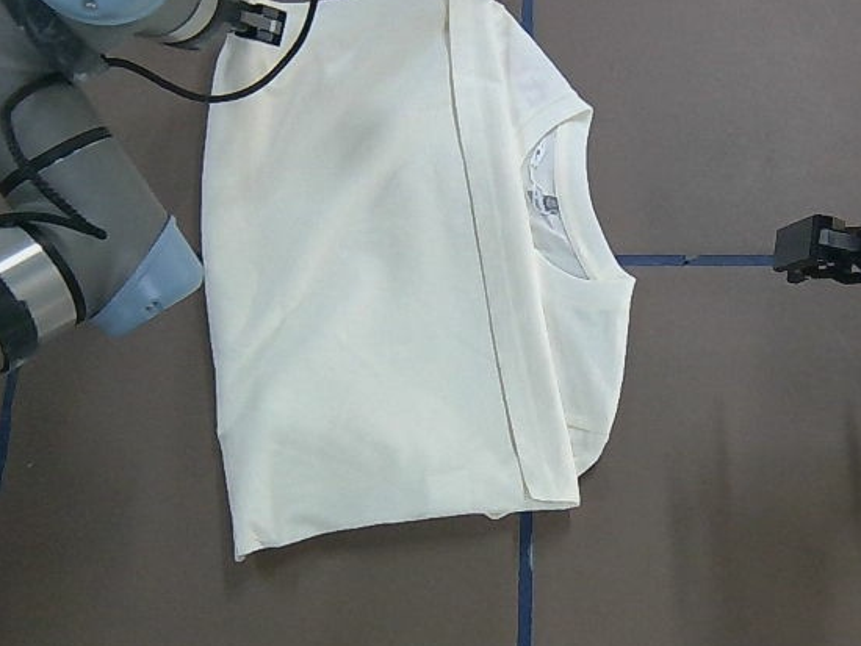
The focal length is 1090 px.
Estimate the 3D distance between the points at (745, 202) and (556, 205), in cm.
16.1
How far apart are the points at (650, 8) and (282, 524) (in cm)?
55.9
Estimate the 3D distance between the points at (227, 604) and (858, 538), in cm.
46.8
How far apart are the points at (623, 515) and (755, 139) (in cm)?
35.2
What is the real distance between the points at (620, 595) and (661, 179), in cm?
35.8
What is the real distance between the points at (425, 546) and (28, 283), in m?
0.34
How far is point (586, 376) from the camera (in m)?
0.85
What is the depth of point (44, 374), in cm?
85.7
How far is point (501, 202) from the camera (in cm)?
90.1
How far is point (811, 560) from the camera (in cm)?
81.5
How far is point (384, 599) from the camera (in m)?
0.80
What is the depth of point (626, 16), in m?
0.98
